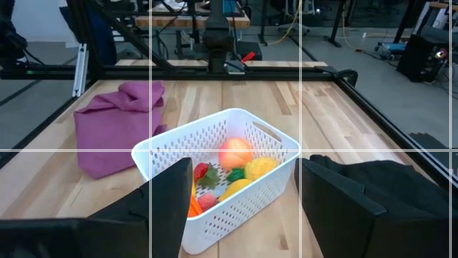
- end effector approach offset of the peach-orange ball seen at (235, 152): 23.5 centimeters.
